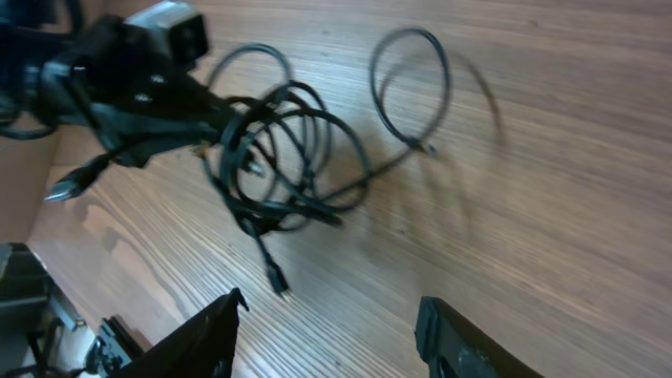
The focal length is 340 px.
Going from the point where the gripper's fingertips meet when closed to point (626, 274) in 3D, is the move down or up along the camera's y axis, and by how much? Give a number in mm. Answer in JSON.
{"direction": "down", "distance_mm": 32}

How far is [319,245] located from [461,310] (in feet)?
0.54

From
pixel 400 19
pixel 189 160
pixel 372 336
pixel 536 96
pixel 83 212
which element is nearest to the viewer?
pixel 536 96

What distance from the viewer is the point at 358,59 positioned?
1.315 ft

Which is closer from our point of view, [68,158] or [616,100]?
[616,100]

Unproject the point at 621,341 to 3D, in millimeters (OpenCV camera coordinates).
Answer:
(219, 117, 257)

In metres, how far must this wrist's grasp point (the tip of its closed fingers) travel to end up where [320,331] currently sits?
0.31

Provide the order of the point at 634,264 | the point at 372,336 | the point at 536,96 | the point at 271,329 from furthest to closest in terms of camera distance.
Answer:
the point at 271,329 → the point at 372,336 → the point at 536,96 → the point at 634,264

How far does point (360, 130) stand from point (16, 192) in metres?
0.80

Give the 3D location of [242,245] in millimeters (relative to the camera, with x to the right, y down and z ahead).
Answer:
(-121, 76, 455)

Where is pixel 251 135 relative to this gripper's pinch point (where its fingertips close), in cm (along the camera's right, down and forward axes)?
(-5.8, -7.2, 14.8)

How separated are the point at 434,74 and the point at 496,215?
6.18 inches

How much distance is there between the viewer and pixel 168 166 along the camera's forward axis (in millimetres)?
553

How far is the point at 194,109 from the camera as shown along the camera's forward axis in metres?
0.24

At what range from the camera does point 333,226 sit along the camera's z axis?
388 millimetres

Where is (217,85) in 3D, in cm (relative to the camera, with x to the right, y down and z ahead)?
(-17.5, -15.6, 51.8)

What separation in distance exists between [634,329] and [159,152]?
382 mm

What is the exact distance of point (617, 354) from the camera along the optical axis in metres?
0.26

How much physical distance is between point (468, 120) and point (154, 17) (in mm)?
294

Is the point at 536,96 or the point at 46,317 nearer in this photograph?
the point at 536,96

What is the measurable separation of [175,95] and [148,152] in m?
0.05

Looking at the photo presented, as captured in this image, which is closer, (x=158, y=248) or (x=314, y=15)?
(x=314, y=15)

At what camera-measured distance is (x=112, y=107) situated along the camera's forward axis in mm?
219

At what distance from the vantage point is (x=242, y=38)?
0.50 metres

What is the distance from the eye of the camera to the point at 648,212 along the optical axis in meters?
0.26

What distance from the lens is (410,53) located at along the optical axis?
1.215 ft

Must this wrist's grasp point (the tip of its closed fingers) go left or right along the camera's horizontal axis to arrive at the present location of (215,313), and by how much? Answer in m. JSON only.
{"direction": "left", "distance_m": 0.027}
